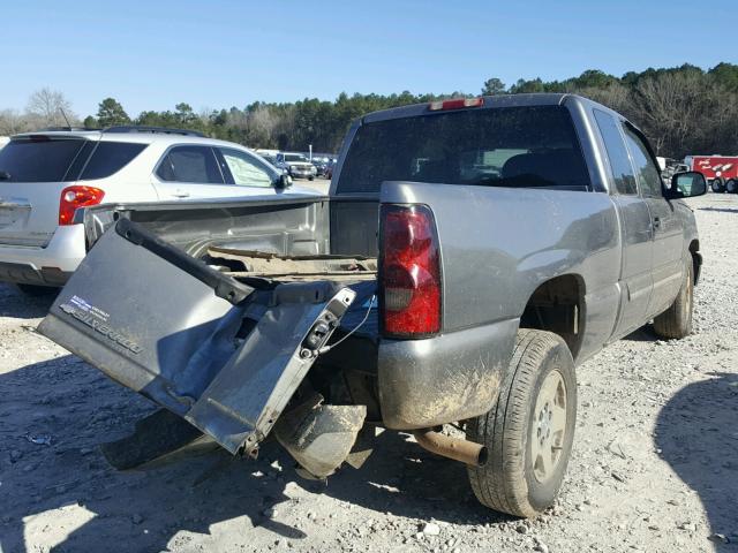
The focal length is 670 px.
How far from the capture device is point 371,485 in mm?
3445

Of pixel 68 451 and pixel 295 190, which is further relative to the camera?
pixel 295 190

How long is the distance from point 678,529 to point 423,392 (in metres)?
1.54

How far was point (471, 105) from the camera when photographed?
4242 millimetres

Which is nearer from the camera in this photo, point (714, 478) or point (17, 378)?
point (714, 478)

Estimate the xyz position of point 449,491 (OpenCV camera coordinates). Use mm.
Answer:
(405, 1087, 3371)

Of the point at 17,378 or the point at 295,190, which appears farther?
the point at 295,190

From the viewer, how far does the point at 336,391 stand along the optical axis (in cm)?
268

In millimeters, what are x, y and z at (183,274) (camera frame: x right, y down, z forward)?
(-737, -7, 2656)

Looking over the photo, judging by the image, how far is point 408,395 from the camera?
2418mm

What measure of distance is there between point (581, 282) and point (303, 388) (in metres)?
1.57

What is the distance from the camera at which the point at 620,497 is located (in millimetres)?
3328

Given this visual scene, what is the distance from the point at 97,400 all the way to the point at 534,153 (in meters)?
3.31

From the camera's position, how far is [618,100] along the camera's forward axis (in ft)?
224

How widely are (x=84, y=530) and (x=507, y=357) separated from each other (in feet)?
6.65

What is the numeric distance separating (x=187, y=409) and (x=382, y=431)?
1935mm

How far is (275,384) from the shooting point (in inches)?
87.0

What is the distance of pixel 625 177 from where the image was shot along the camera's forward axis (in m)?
4.25

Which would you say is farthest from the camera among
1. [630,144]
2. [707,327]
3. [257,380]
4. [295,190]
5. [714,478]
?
[295,190]

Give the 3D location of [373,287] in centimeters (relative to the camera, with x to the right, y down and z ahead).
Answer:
(2, 5, 296)

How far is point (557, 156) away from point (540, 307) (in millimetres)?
931

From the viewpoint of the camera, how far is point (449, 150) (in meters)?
4.25

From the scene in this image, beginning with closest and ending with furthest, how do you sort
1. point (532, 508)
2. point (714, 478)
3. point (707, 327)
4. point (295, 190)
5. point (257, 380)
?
1. point (257, 380)
2. point (532, 508)
3. point (714, 478)
4. point (707, 327)
5. point (295, 190)
